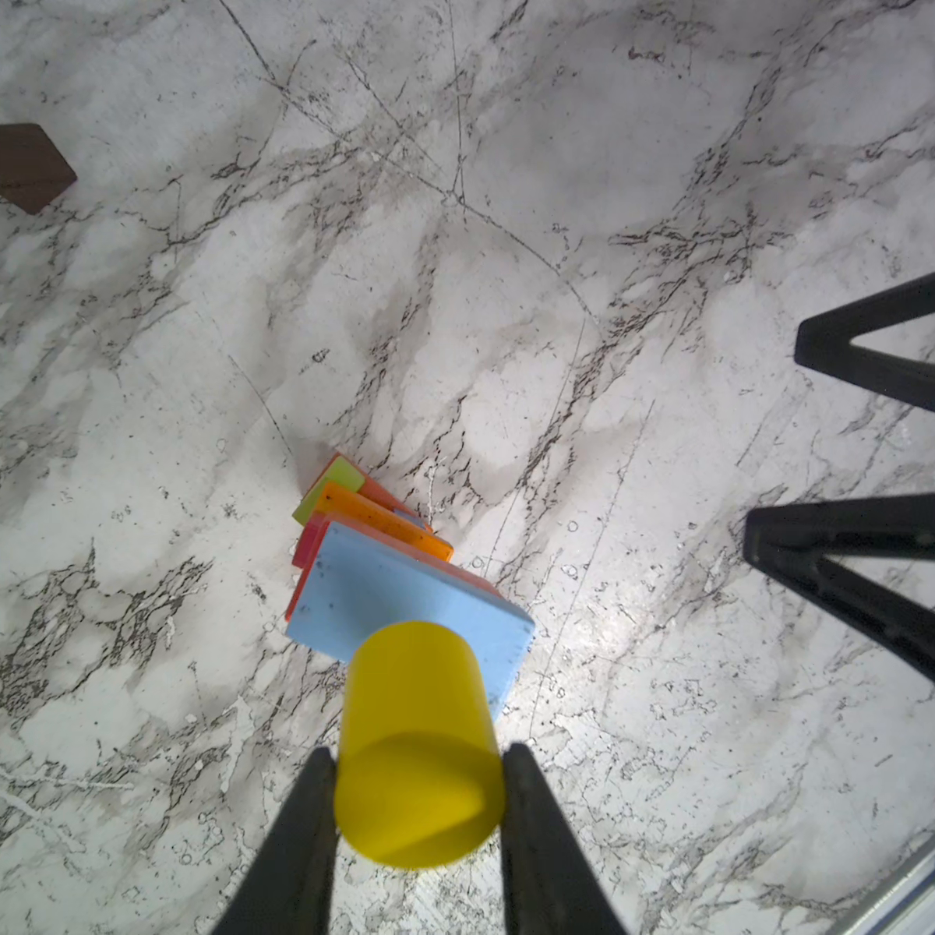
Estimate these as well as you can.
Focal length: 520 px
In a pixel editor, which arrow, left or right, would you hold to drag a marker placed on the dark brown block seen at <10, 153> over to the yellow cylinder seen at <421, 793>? right
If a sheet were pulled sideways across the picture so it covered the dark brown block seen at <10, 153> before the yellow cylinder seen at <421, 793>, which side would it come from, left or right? left
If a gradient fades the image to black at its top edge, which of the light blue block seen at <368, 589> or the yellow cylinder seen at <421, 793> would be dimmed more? the light blue block
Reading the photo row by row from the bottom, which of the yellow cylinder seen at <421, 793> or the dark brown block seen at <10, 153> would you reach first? the yellow cylinder
